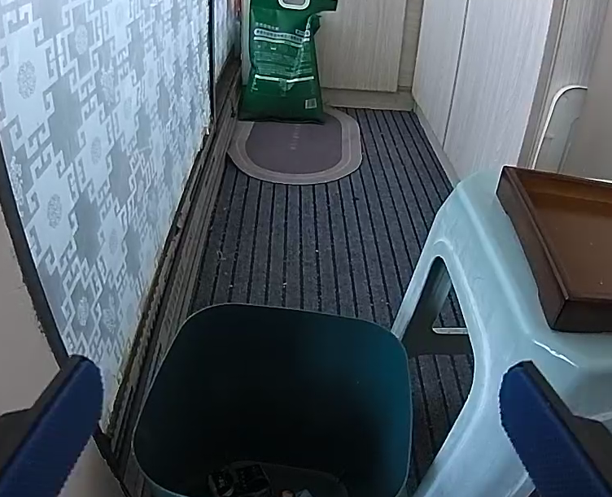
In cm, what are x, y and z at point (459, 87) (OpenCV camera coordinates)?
(38.5, -39.9, 116.4)

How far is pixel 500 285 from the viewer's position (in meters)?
0.338

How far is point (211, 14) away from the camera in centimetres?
104.7

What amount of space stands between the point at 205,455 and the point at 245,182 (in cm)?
78.4

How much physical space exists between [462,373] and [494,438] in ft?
1.668

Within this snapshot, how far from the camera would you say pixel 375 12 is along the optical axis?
147.0 centimetres

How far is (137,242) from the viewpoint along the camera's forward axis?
0.645 metres

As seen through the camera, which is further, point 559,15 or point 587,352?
point 559,15

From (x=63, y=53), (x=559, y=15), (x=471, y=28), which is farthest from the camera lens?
(x=471, y=28)

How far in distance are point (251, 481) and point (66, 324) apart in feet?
1.074

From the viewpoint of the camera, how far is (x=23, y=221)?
0.331 meters

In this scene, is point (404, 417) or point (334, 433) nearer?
point (404, 417)

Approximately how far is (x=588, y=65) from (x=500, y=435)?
2.204 feet

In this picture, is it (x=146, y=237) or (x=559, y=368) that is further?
(x=146, y=237)

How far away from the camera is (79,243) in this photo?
44.4 cm

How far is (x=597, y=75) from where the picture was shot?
663mm

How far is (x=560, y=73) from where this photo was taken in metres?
0.723

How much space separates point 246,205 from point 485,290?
85.8 centimetres

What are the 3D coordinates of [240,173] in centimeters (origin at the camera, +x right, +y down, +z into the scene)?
(-16.9, -19.2, 127.4)

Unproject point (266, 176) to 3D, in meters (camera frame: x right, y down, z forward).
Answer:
(-0.101, -0.183, 1.273)

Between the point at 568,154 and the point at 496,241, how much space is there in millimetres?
539

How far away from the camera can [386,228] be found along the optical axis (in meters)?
1.124

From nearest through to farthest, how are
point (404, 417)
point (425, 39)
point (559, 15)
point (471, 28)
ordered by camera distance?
point (404, 417)
point (559, 15)
point (471, 28)
point (425, 39)
